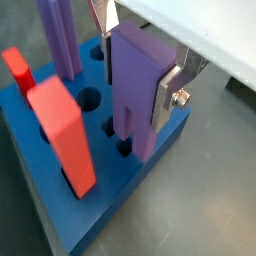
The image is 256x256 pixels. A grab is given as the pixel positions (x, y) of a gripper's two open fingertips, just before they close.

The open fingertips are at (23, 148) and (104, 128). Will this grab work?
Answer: Yes

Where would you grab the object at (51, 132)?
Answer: [[37, 154], [87, 114]]

